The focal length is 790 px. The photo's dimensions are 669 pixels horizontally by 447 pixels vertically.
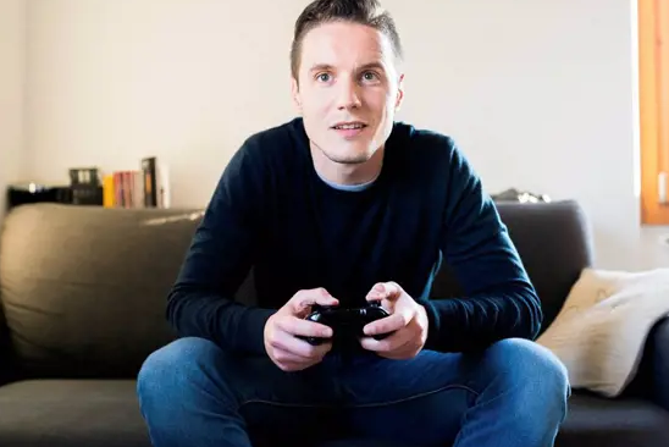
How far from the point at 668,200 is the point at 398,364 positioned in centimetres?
158

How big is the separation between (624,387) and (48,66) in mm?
1972

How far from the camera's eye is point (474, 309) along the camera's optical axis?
138cm

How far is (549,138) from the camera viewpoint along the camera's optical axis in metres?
2.55

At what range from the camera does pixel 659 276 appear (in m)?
1.87

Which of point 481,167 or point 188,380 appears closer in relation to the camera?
point 188,380

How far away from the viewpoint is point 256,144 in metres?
1.53

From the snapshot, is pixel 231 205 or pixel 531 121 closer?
pixel 231 205

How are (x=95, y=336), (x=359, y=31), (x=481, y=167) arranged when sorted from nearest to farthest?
(x=359, y=31) < (x=95, y=336) < (x=481, y=167)

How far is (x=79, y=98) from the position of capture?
8.42ft

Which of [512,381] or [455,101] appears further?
[455,101]

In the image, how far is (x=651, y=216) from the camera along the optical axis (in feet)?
8.48

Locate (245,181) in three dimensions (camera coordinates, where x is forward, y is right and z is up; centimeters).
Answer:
(149, -17, 8)

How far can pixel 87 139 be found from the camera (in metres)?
2.56

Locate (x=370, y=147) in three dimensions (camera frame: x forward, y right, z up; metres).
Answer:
(1.42, 0.06, 0.14)

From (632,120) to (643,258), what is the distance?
1.47 feet

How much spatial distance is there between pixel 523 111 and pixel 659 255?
64cm

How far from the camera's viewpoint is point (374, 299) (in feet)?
4.04

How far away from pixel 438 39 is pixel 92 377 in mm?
1479

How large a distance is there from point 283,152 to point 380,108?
8.3 inches

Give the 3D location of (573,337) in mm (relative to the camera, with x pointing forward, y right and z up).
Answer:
(1847, 557, -266)

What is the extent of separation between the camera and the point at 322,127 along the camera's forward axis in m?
1.43

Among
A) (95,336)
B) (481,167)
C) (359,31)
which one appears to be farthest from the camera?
(481,167)
